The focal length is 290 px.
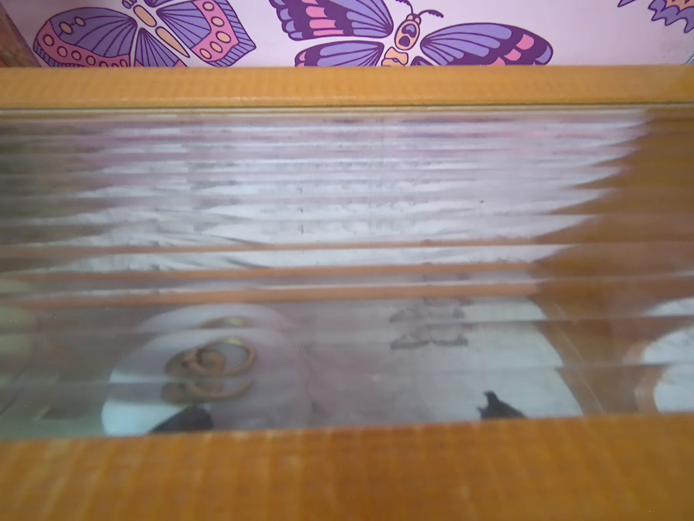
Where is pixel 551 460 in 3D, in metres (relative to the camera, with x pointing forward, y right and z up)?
(0.075, 0.051, -0.047)

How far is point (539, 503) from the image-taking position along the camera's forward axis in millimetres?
69

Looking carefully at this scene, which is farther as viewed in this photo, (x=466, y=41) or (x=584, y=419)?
(x=466, y=41)

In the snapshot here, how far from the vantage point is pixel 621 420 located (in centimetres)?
8.0

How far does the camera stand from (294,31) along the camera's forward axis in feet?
1.238

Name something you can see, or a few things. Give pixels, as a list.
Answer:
- white canister (148, 360)
- ribbed panel (338, 202)

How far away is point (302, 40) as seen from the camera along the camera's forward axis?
384 mm

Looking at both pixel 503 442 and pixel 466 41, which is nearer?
pixel 503 442

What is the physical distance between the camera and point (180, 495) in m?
0.070

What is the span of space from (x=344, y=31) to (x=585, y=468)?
1.477 ft

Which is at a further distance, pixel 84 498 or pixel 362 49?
pixel 362 49

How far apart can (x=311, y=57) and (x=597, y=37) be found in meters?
0.375

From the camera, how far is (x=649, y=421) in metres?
0.080

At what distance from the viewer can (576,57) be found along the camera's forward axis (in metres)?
0.396

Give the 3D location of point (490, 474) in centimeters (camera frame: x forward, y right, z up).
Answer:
(7.5, 3.6, -5.1)

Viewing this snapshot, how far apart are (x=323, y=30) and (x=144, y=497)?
17.81 inches

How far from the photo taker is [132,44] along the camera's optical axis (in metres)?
0.388

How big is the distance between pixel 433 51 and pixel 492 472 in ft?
1.485
